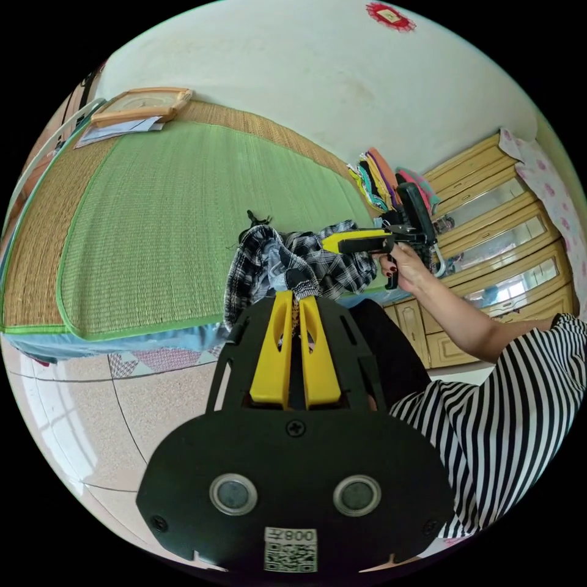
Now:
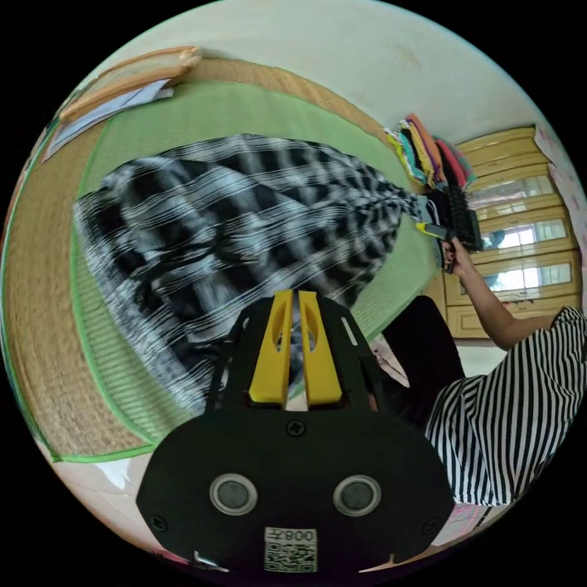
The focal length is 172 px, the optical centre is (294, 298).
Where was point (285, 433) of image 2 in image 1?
on the gripper
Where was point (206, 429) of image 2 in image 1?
on the gripper
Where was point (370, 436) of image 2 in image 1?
on the gripper
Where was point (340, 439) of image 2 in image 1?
on the gripper
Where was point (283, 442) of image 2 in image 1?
on the gripper
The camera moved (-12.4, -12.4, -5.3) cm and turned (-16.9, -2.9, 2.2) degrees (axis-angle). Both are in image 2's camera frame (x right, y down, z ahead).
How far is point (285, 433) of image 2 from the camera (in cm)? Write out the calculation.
Match in image 1: it moves with the camera, so can't triangulate
Depth ≈ 4.5 cm
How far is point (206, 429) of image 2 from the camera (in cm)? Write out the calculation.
Match in image 1: it moves with the camera, so can't triangulate
Depth ≈ 4.4 cm
